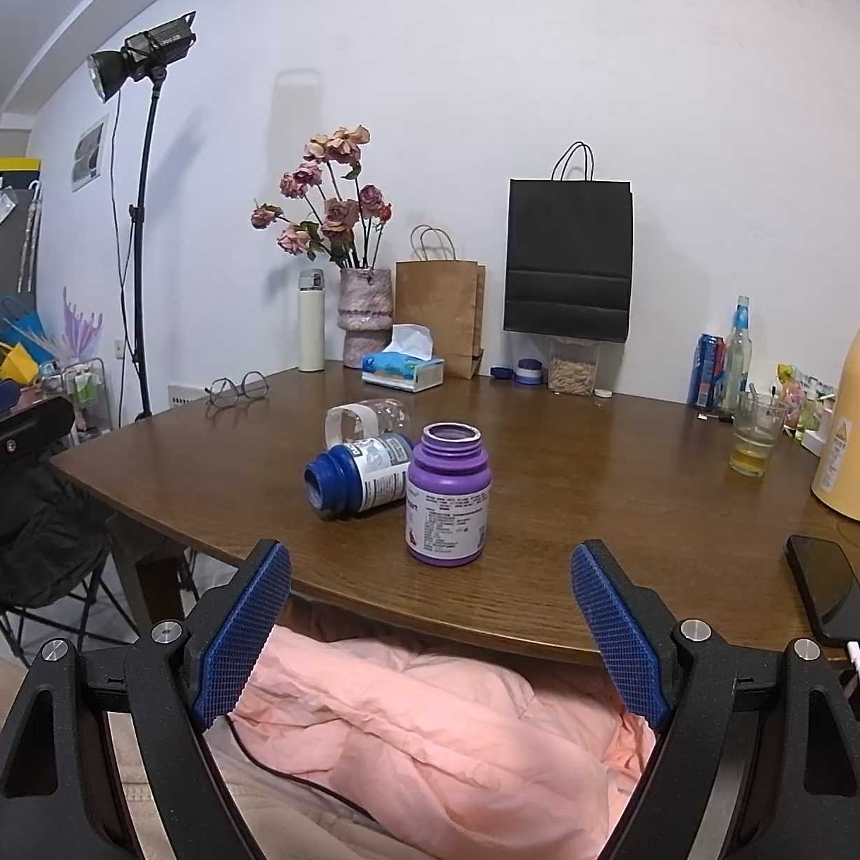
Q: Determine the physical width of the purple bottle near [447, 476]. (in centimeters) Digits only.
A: 6.0
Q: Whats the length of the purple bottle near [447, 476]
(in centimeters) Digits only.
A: 11.0
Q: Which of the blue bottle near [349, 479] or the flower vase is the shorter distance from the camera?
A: blue bottle
